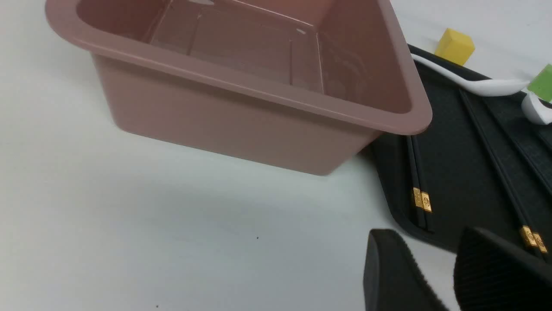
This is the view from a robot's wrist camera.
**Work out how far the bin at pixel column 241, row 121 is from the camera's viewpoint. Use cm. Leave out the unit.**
25.2

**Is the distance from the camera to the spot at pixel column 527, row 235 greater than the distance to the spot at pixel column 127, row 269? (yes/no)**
Yes

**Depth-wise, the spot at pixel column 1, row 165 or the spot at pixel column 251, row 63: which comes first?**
spot at pixel column 1, row 165

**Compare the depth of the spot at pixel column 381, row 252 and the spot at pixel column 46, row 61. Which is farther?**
spot at pixel column 46, row 61

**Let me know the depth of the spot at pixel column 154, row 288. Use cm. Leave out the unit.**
20.9

